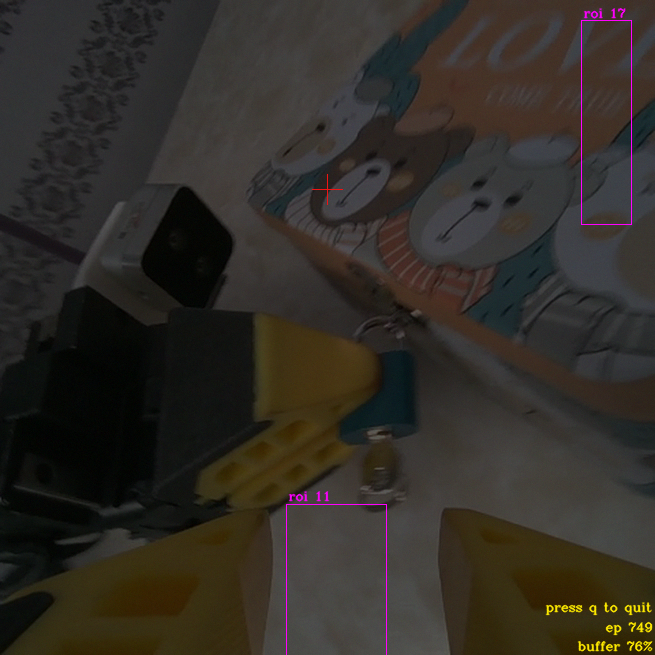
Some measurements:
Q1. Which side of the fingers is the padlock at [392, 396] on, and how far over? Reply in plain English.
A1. Close to 1.1cm to the right.

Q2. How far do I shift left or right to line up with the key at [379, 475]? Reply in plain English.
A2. 0.7cm to the right, more or less.

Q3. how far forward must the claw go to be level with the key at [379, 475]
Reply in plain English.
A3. 4.9cm or so.

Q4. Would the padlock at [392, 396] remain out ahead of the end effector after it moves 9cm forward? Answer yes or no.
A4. no

